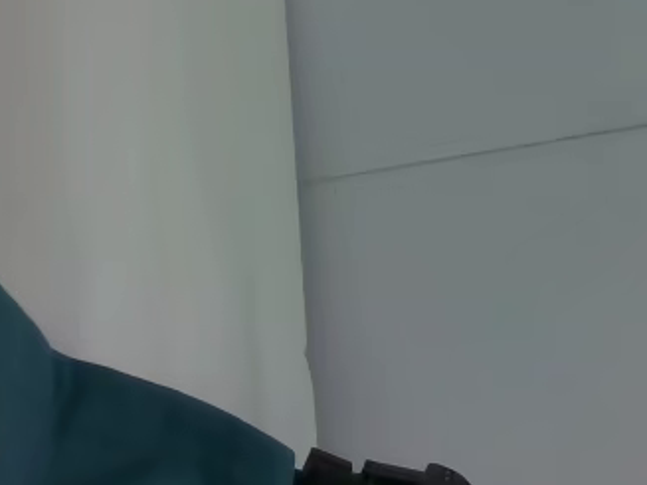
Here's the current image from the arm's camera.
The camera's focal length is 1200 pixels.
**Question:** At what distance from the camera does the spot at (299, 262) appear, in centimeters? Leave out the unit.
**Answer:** 105.2

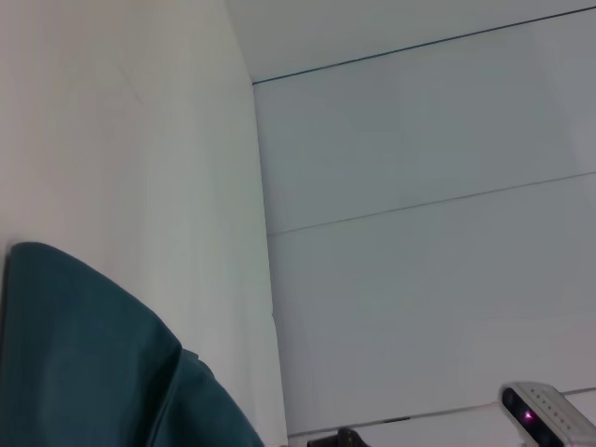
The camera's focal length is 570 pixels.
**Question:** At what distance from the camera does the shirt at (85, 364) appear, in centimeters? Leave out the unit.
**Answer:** 31.1

